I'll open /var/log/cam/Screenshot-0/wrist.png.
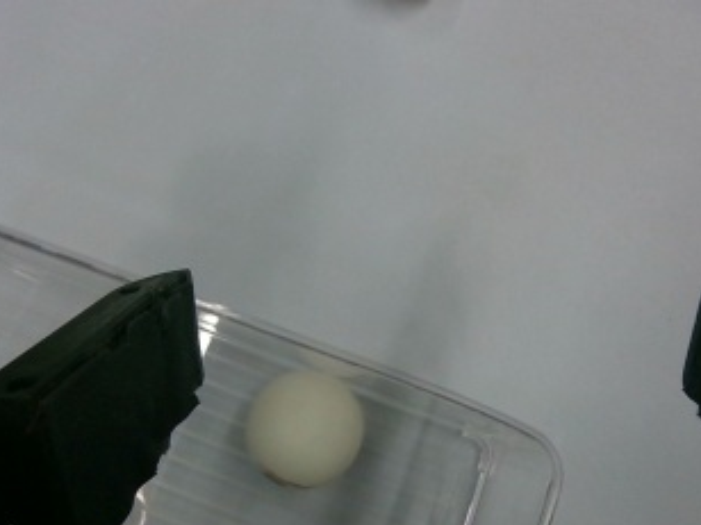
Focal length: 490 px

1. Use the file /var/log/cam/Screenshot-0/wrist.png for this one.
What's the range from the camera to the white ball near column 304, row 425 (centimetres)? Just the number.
16.6
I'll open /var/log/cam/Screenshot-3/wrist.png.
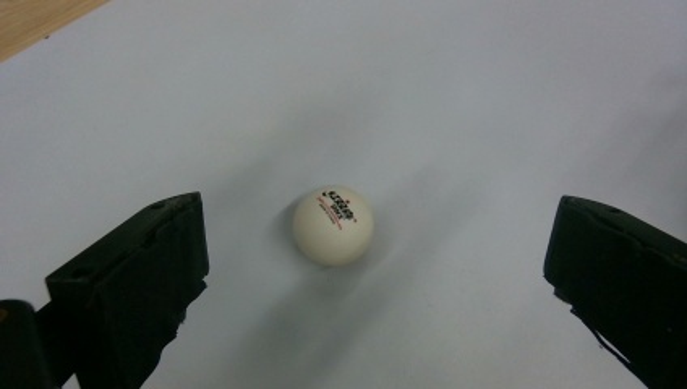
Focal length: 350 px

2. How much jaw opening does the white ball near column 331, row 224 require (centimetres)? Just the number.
3.9
